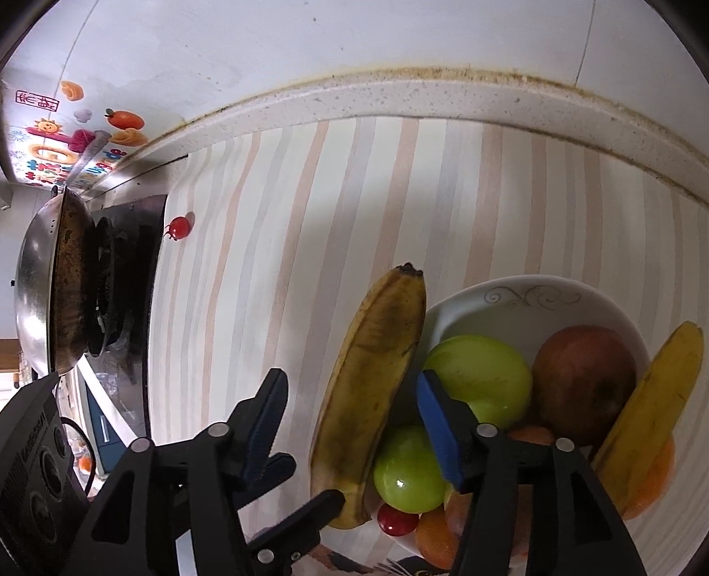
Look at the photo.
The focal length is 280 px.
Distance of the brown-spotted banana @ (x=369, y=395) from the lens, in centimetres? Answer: 12.1 cm
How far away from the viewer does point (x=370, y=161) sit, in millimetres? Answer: 202 mm
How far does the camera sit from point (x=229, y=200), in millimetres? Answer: 257 mm
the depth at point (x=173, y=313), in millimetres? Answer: 285 mm
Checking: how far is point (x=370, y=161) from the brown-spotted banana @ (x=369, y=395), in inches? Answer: 6.6 in
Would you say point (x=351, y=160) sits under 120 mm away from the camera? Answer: No
